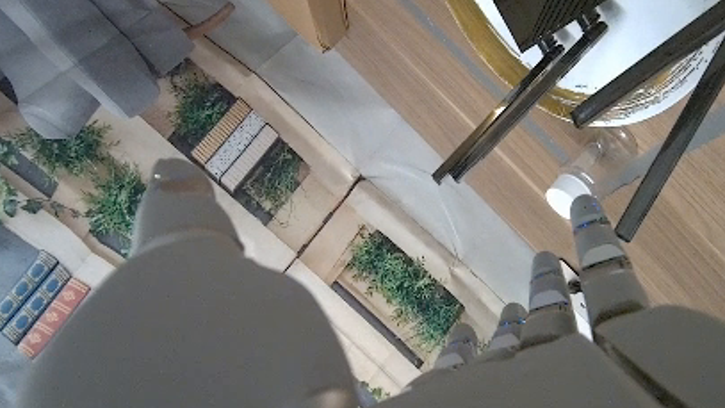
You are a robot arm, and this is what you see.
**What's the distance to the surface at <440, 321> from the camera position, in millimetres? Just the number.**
689

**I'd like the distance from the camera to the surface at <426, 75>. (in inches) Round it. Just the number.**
23

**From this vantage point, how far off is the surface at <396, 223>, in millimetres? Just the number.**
728

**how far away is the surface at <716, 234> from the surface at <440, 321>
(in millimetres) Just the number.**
436

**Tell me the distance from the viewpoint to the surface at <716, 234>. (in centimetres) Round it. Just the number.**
34

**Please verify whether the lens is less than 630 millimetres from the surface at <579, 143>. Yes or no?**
yes

